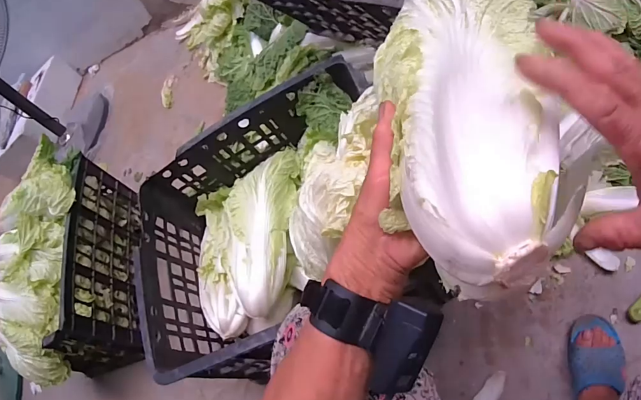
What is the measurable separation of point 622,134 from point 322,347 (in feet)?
0.737

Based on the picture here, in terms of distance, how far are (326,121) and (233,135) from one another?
0.551 feet

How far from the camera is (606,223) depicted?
0.165 metres

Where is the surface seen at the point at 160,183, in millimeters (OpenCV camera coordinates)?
(-284, -33, 649)

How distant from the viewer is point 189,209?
72.6cm

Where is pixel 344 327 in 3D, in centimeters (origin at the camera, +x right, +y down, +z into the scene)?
(1.5, 8.7, 25.7)

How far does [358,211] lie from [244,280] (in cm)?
37.2

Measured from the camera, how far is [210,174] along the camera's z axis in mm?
678

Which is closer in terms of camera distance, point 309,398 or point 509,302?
point 309,398

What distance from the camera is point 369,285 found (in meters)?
0.264

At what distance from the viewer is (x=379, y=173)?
26.0cm

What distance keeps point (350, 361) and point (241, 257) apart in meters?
0.377

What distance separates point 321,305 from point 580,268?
0.494m

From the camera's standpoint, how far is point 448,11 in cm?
27.6

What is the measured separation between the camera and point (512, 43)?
21.8 centimetres

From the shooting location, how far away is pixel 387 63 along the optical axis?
0.285m

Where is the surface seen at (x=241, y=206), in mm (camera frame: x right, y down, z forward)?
(-130, 9, 638)

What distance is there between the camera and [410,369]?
0.238 meters

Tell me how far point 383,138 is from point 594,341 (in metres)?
0.477
